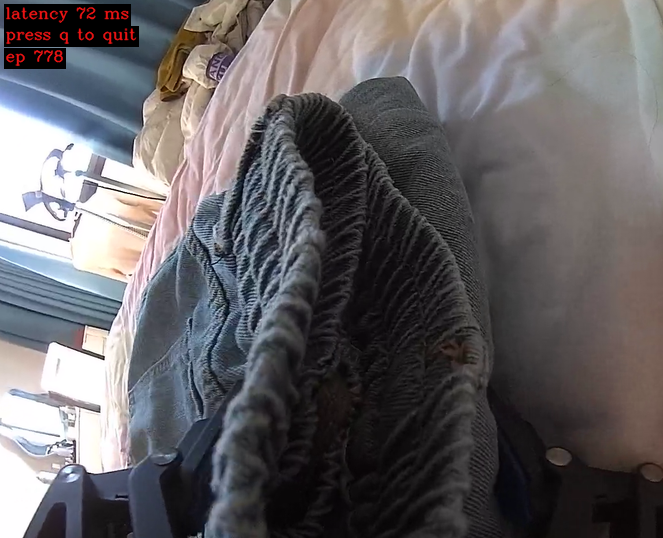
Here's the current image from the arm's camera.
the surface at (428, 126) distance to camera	131 mm
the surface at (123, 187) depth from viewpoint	1147 mm
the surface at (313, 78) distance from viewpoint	287 mm
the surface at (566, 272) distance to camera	96 mm
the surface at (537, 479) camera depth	60 mm
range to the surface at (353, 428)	80 mm
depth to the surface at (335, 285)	90 mm
